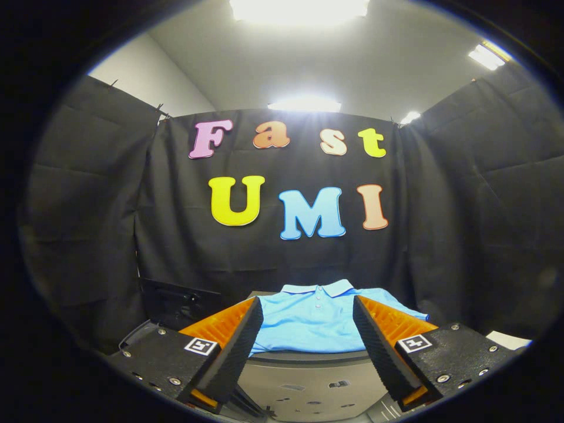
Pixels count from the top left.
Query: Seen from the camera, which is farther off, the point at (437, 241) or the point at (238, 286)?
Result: Of the point at (437, 241) and the point at (238, 286), the one with the larger depth is the point at (238, 286).
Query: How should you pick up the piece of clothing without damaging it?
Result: Pinch a fold of the fabric gently between your fingers and lift slowly so it doesn't snag or stretch.
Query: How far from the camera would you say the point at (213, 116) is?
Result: The camera is separated from the point at (213, 116) by 111.2 cm.
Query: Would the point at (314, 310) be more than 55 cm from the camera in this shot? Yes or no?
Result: no
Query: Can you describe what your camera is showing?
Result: Your two gripper fingers point towards a light blue collared shirt on a surface, with colourful letters spelling "Fast UMI" on a black curtain behind it.
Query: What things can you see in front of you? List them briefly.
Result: Blue shirt, colourful letters, black curtains, ceiling lights
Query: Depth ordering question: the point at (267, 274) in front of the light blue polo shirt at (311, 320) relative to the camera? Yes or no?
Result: no
